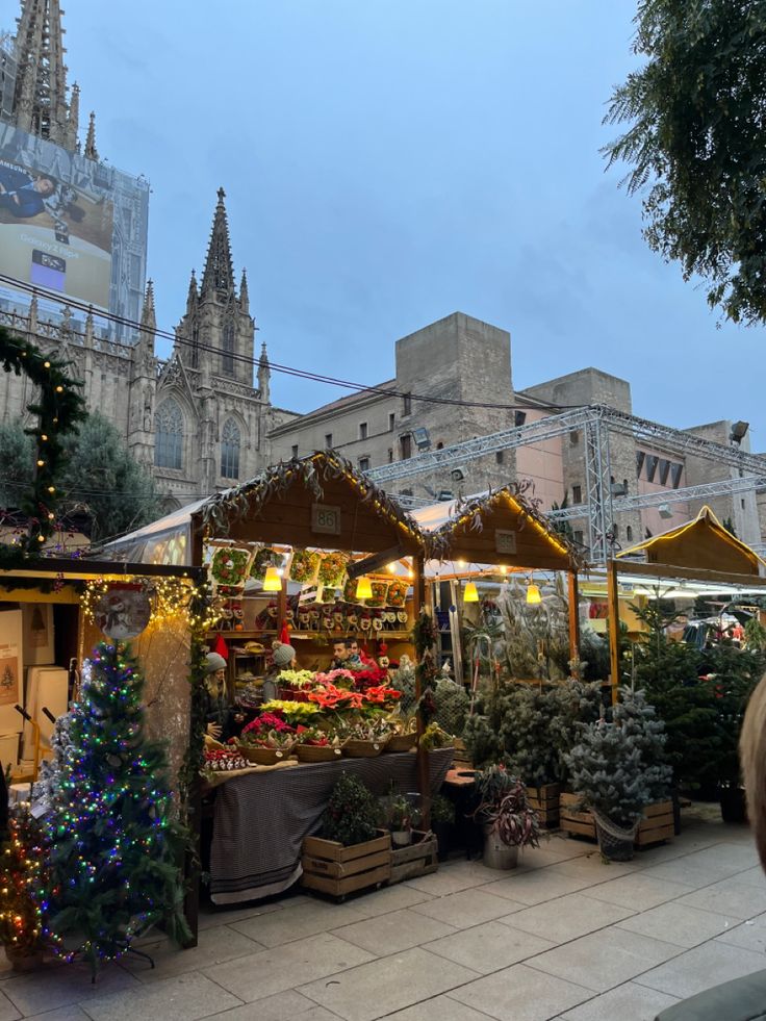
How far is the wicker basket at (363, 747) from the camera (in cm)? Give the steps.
Edge pixels: (341, 747), (382, 750)
Actual size ≈ 34.3 cm
Size in pixels = sqrt((382 - 341)^2 + (750 - 747)^2) = 41 px
Focal length ≈ 740 px
Distance from the camera = focal length * actual size / size in pixels = 740 * 34.3 / 41 = 619.1 cm
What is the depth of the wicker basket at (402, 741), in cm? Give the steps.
Edge pixels: (384, 747), (416, 743)
Actual size ≈ 28.5 cm
Size in pixels = sqrt((416 - 384)^2 + (747 - 743)^2) = 32 px
Distance from the camera = focal length * actual size / size in pixels = 740 * 28.5 / 32 = 659.1 cm
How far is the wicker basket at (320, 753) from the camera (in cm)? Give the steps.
Edge pixels: (295, 752), (340, 755)
Actual size ≈ 35.6 cm
Size in pixels = sqrt((340 - 295)^2 + (755 - 752)^2) = 45 px
Distance from the camera = focal length * actual size / size in pixels = 740 * 35.6 / 45 = 585.4 cm
